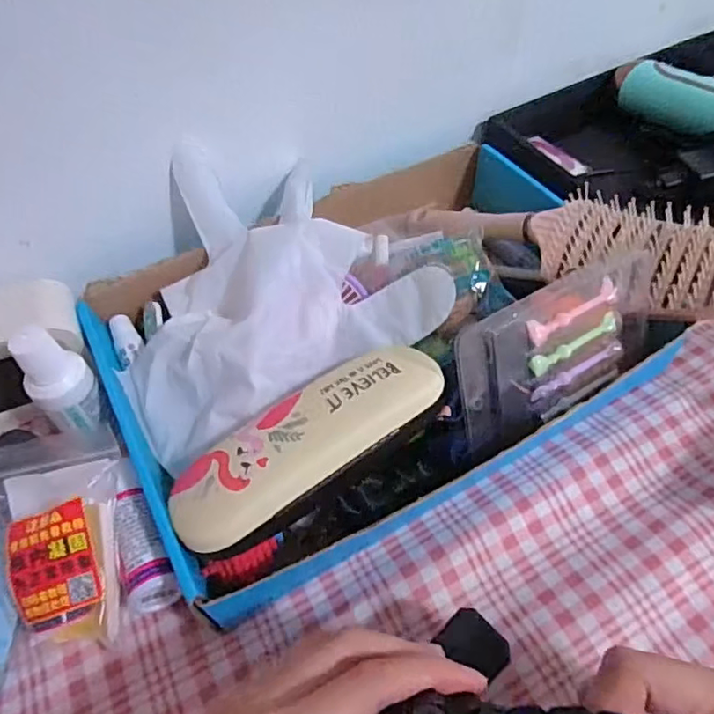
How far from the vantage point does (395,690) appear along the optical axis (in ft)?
0.689

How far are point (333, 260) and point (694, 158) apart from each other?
0.291 meters

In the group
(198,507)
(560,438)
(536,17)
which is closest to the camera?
(198,507)

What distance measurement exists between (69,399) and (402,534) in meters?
0.202

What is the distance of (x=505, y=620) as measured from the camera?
303 mm

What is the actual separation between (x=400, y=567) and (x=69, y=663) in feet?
0.585

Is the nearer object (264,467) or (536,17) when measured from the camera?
(264,467)

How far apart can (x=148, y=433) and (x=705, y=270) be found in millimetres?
345

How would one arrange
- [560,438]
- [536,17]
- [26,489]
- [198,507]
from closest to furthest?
[198,507] → [26,489] → [560,438] → [536,17]

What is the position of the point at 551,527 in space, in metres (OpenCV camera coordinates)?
(0.111, 0.097, 0.331)

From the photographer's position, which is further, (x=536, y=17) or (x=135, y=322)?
(x=536, y=17)

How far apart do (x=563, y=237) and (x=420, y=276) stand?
0.107 metres

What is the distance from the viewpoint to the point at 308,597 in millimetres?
317

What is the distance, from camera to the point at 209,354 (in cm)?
33.6

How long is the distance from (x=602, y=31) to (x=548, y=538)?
0.417 meters

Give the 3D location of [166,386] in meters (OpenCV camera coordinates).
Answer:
(-0.114, 0.017, 0.349)

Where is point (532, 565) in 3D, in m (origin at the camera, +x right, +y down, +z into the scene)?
(0.097, 0.115, 0.321)

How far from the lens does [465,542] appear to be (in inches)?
12.63

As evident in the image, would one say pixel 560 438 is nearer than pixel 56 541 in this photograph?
No

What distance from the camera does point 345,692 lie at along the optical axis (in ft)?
0.678

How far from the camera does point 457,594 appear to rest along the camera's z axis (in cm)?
31.3

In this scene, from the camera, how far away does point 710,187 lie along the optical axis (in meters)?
0.425

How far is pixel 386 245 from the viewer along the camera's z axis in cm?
39.9
